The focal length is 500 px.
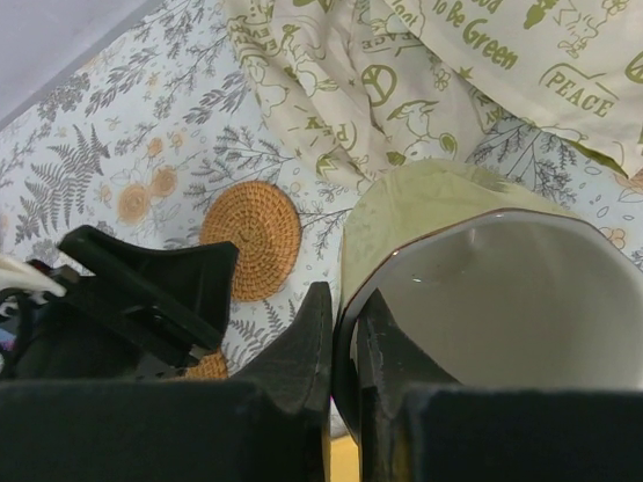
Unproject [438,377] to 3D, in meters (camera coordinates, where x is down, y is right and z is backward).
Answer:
(0.022, 0.019, -0.079)

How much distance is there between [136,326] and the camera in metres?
0.264

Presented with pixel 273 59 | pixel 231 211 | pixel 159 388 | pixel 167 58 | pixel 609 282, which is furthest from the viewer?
pixel 167 58

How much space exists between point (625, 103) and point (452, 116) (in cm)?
10.8

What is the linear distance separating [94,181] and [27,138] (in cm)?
12.7

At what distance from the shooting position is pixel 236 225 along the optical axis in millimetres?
426

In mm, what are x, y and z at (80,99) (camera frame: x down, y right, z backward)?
(-151, -256, -545)

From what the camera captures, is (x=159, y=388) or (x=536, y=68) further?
(x=536, y=68)

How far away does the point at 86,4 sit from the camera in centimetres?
51.7

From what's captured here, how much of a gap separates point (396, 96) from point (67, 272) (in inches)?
8.79

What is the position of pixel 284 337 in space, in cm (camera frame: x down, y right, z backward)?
(1.9, -0.7, -10.1)

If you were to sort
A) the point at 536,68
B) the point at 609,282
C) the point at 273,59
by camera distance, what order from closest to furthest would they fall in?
the point at 609,282
the point at 536,68
the point at 273,59

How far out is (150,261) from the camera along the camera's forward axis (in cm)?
28.0

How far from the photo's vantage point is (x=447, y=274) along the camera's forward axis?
0.590ft

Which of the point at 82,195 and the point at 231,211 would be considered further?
the point at 82,195

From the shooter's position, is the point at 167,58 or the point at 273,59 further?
the point at 167,58

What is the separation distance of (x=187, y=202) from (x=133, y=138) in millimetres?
100

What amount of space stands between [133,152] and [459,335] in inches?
16.51

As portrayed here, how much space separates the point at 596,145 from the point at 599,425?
31.9 cm

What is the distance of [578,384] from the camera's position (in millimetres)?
144

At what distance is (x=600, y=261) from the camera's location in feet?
0.429

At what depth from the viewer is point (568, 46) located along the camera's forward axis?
0.297 metres

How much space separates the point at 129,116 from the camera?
50.8cm
